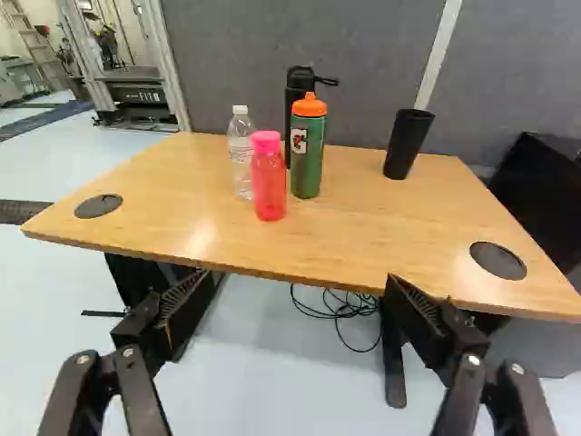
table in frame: Yes.
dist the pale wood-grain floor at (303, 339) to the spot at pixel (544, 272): No pale wood-grain floor visible.
